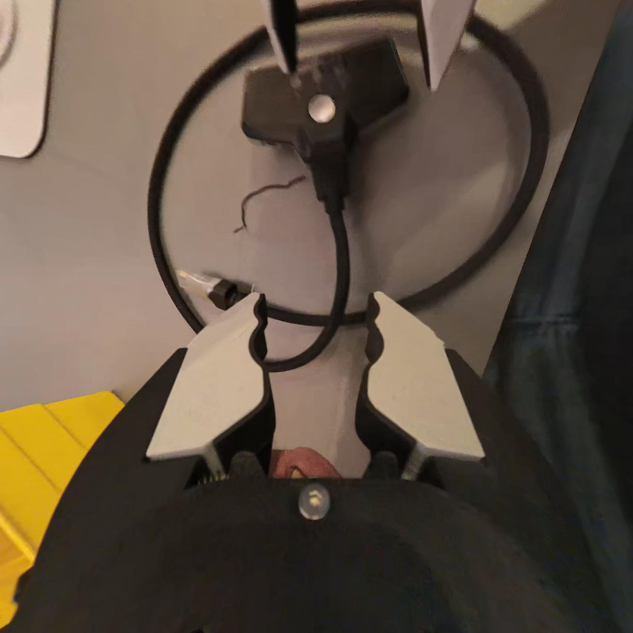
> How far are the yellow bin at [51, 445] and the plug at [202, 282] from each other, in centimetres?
It's about 14.1 cm.
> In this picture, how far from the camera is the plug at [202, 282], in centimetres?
19.0 cm.
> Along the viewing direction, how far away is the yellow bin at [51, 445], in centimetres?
It's 17.2 cm away.
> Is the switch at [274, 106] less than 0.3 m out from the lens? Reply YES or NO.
YES.
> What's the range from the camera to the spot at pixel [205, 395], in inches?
Roughly 2.9 in.
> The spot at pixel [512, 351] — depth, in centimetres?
Its depth is about 18.8 cm.
